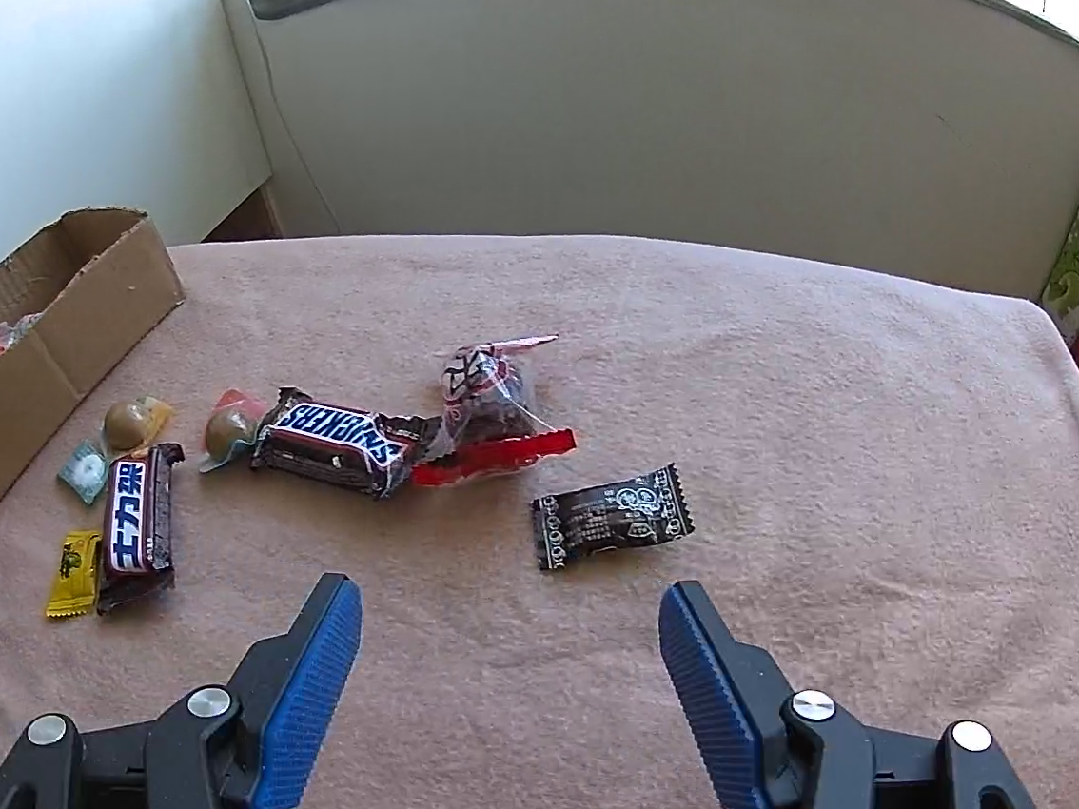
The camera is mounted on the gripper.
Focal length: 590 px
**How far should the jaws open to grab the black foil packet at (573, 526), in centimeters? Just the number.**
2.2

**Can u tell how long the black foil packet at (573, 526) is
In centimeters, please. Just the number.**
5.1

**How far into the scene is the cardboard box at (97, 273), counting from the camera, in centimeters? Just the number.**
25.9

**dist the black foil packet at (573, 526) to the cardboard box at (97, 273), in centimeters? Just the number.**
28.5

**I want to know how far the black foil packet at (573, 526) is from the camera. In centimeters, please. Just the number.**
19.1

